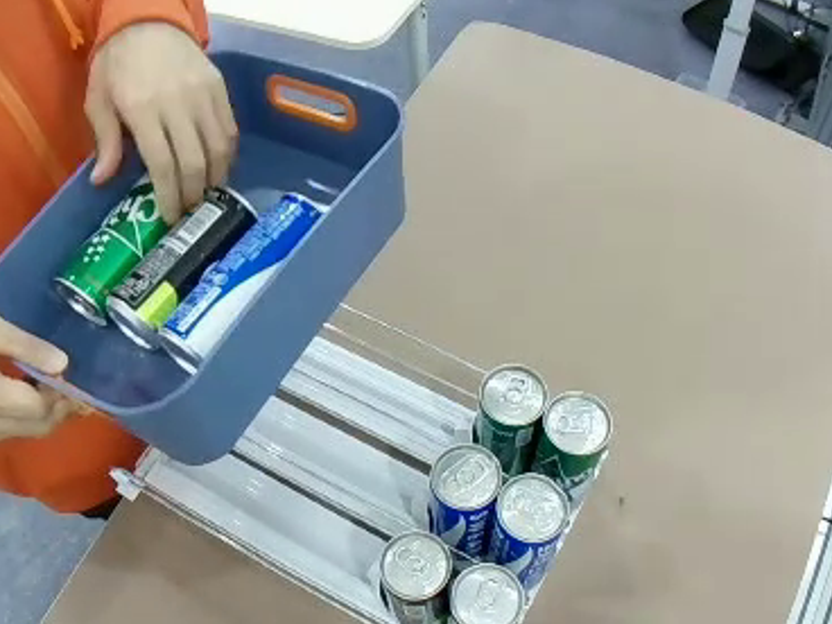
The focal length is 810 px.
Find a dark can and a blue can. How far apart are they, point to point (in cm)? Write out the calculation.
Dark can: pixel (220, 220), depth ≈ 53.0 cm
Blue can: pixel (532, 518), depth ≈ 55.9 cm
Gap in the image plane ≈ 29.6 cm
Depth gap = 55.9 - 53.0 = 2.9 cm
Total distance = sqrt(gap in the image plane^2 + depth gap^2) = sqrt(29.6^2 + 2.9^2) = 29.7 cm
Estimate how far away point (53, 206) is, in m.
0.527
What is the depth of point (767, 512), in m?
0.685
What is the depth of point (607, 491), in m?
0.709
